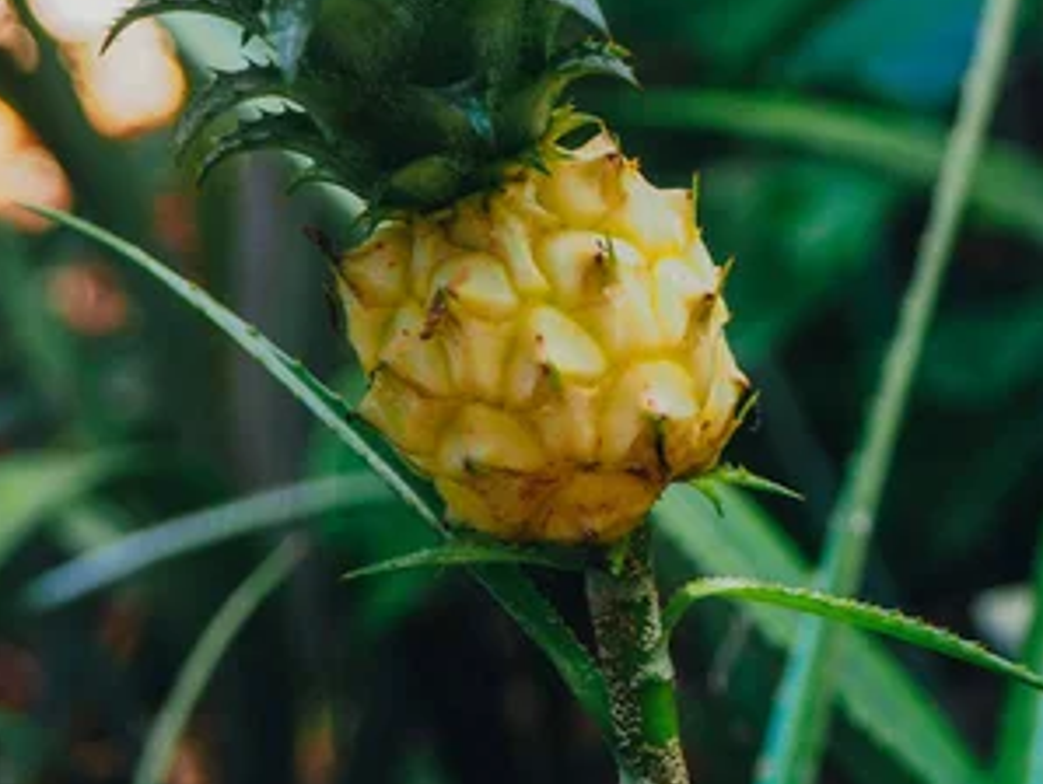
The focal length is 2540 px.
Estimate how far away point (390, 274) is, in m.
0.461
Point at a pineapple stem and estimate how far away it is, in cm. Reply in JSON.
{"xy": [645, 761], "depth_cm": 44.3}
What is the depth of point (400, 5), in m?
0.453
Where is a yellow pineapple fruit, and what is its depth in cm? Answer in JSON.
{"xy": [547, 348], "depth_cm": 43.7}
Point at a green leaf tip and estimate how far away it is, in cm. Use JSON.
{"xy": [887, 628], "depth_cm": 42.8}
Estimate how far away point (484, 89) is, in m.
0.454
